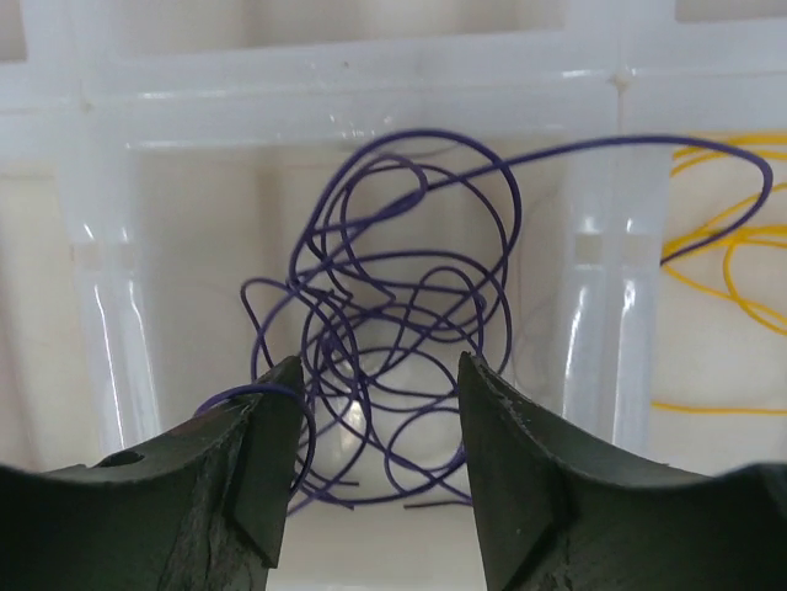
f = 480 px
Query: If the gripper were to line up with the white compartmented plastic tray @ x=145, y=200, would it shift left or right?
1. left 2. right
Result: 1
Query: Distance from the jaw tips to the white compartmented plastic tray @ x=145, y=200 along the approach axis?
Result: 1.4 cm
